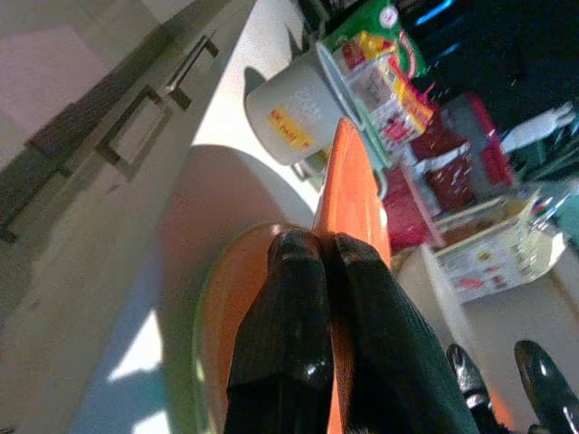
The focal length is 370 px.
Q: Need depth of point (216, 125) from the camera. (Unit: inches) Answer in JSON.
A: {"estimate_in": 10.6}
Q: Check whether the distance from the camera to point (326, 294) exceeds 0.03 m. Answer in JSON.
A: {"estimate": true}
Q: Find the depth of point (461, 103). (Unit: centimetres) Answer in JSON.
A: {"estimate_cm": 60.6}
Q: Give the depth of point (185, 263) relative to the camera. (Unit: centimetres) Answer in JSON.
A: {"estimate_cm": 18.0}
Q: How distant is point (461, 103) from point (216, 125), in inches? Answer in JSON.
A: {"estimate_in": 19.4}
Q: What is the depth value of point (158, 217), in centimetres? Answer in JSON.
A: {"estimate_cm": 18.0}
